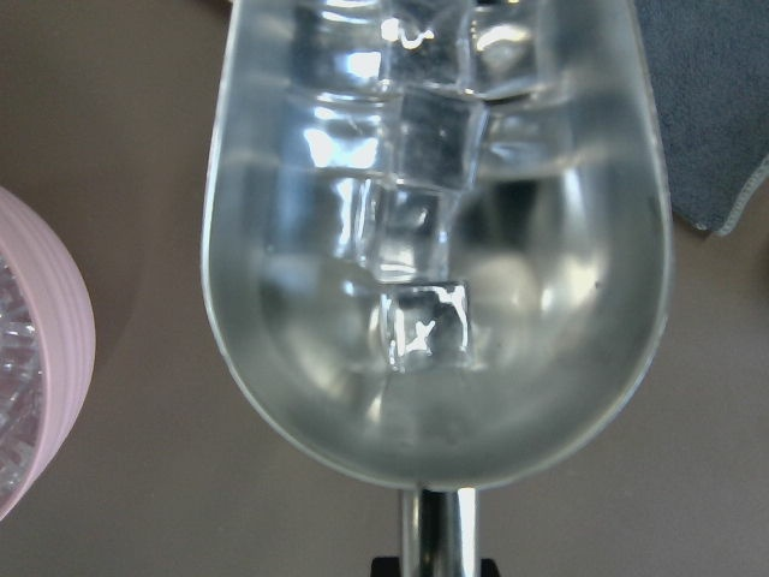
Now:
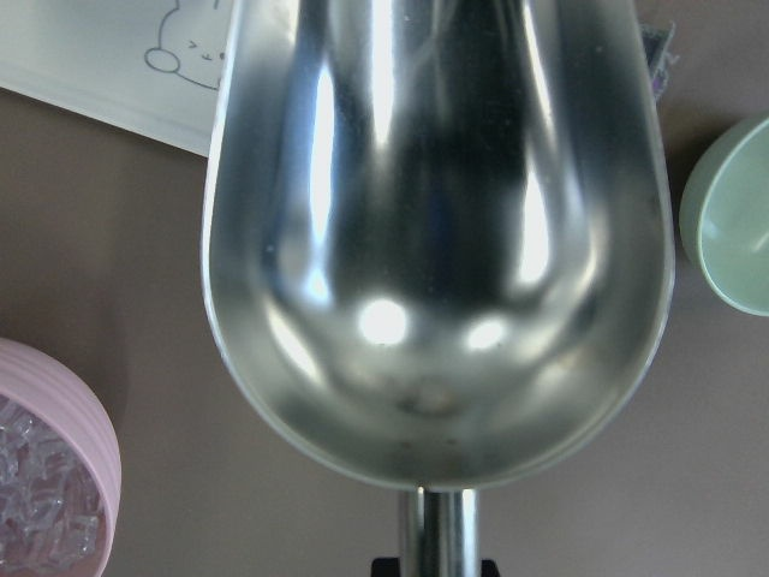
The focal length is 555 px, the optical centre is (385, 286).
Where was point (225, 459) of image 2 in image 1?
[210, 439]
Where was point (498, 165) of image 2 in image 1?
moved
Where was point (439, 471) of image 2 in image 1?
moved
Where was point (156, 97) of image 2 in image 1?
out of view
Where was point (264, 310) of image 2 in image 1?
moved
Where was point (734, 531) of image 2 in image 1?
out of view
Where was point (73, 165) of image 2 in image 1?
[159, 40]
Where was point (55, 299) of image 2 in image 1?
[89, 186]
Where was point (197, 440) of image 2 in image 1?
[186, 404]
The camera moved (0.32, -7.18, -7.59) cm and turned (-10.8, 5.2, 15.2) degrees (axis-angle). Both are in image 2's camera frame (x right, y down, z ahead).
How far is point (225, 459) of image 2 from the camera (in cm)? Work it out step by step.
In image 1: (210, 439)
Lens distortion: small
With the camera's turn undone = (210, 439) rotated by (10.8, -5.2, -15.2) degrees = (195, 381)
Parallax in y = 381 − 459 = -78 px
Pixels from centre = 381 − 286 = 95 px
Depth = (focal length × move down − pixels from centre × move ahead) / parallax = (555 × (-7.18) − 95 × (-7.59)) / (-78) = (-3984.9 − (-721.05)) / (-78) = -3263.85 / (-78) = 41.8 cm
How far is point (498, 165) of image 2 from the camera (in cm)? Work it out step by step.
In image 1: it moved, so can't triangulate
Depth ≈ 10.3 cm
